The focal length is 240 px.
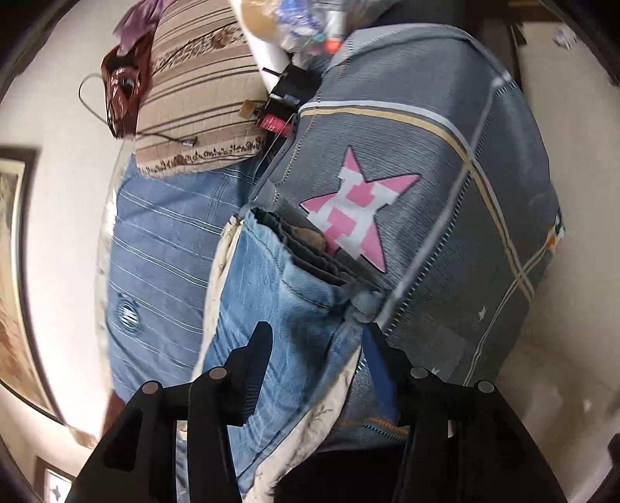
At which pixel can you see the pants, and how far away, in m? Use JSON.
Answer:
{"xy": [271, 309], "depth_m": 0.171}

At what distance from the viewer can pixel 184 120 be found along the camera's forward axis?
1.086 feet

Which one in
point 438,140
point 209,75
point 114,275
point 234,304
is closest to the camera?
point 438,140

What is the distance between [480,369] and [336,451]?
0.209 m

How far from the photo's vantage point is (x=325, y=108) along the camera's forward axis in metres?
0.219

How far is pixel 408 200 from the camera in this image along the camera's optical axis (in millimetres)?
137

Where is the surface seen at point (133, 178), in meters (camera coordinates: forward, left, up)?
(0.525, 0.535, 0.258)

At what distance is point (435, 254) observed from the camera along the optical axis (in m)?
0.142

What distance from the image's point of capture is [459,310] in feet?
0.559

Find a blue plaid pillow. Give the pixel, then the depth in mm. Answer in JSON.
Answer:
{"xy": [162, 247], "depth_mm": 570}

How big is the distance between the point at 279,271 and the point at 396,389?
0.362ft

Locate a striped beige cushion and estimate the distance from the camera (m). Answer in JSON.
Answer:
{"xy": [202, 96], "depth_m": 0.318}

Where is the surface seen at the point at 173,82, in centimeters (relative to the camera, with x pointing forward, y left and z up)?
(30.4, 27.6, 36.0)

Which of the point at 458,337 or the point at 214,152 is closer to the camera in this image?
the point at 458,337

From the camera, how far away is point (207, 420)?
5.2 centimetres

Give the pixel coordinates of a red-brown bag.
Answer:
(119, 85)

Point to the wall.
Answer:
[61,238]

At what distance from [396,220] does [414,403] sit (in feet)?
0.356

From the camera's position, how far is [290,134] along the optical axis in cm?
28.2

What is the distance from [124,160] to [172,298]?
0.625 metres

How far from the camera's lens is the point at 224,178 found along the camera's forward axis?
52.6 centimetres

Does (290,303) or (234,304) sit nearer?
(290,303)

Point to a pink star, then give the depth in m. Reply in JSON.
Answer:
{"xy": [354, 211], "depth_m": 0.162}
